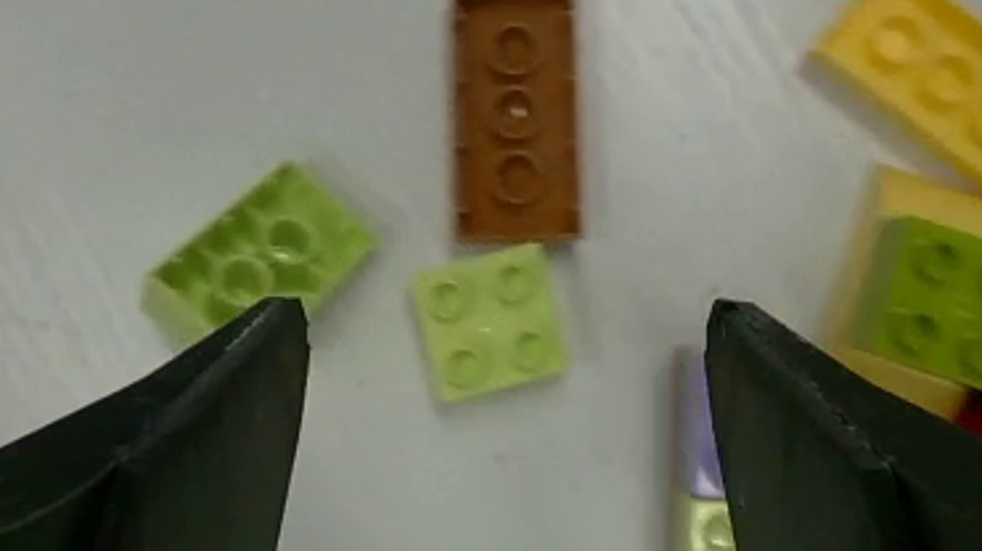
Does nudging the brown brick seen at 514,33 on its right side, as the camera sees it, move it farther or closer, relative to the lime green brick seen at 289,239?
closer
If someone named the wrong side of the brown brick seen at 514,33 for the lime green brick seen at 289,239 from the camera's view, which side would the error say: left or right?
right
